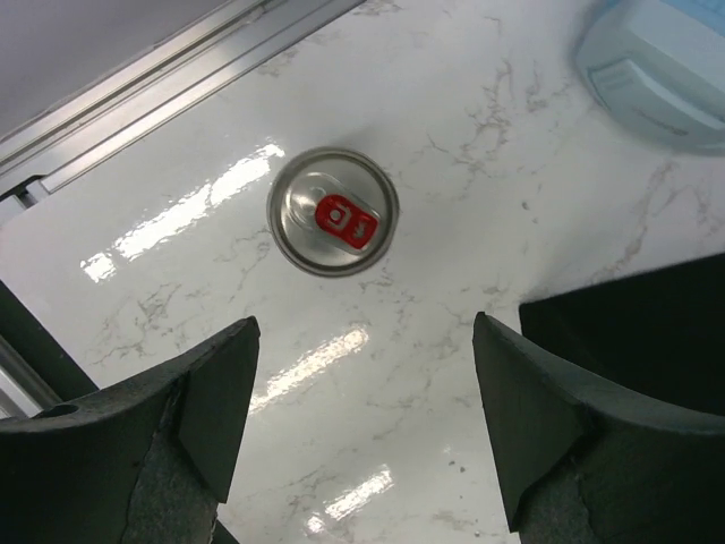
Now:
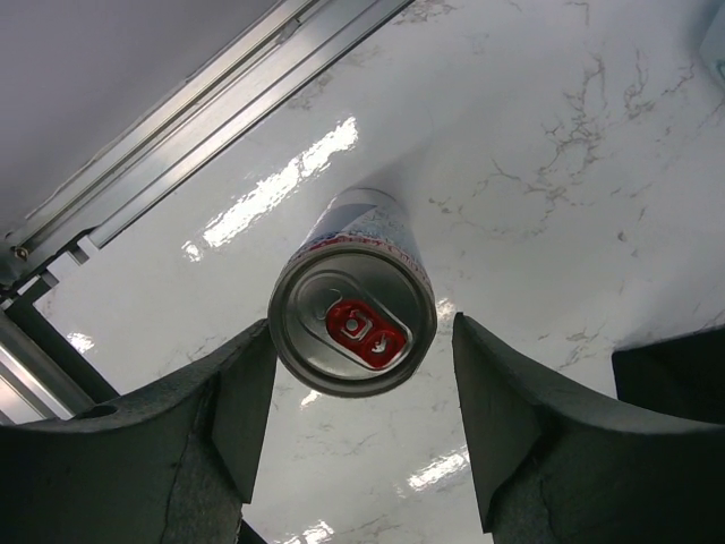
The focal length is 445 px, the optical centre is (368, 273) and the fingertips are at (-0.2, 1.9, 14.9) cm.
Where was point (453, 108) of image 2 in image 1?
[398, 89]
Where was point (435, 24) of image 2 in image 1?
[386, 19]
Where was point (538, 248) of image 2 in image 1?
[462, 212]
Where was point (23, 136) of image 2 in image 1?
out of view
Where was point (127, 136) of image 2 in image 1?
[87, 91]
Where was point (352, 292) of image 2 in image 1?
[333, 189]
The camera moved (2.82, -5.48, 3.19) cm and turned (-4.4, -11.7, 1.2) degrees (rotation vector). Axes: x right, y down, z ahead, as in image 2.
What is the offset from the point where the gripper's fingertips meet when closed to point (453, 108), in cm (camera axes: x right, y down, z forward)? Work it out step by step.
Match in image 1: (398, 89)
Lens distortion: small
Without the rotation = (398, 89) rotated by (4.4, 11.7, -1.2) degrees = (490, 38)
Shift in y = 38 − 108 = -70 px
Pixels from centre = 38 − 273 = -235 px
Depth = (focal length × move down − pixels from centre × move ahead) / shift = (445 × (-5.48) − (-235) × 3.19) / (-70) = (-2438.6 − (-749.65)) / (-70) = -1688.95 / (-70) = 24.1 cm
Right of the camera = (x − centre x) × depth / focal length = (453 − 368) × 24.1 / 445 = 4.6 cm
Down from the camera = (y − centre y) × depth / focal length = (108 − 273) × 24.1 / 445 = -8.9 cm
Offset = (right, down, depth) − fingertips = (4.6, -8.9, 24.1) − (-0.2, 1.9, 14.9) = (4.8, -10.8, 9.2) cm
Between the fingers? no
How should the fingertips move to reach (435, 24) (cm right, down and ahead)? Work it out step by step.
Match in image 1: (386, 19)
Lens distortion: small
Without the rotation = (386, 19) rotated by (4.4, 11.7, -1.2) degrees = (476, -38)
Shift in y = -38 − 24 = -62 px
Pixels from centre = -38 − 273 = -311 px
Depth = (focal length × move down − pixels from centre × move ahead) / shift = (445 × (-5.48) − (-311) × 3.19) / (-62) = (-2438.6 − (-992.09)) / (-62) = -1446.51 / (-62) = 23.3 cm
Right of the camera ≈ 3.6 cm
Down from the camera ≈ -13.2 cm
Offset = (right, down, depth) − fingertips = (3.6, -13.2, 23.3) − (-0.2, 1.9, 14.9) = (3.8, -15.1, 8.4) cm
Between the fingers? no
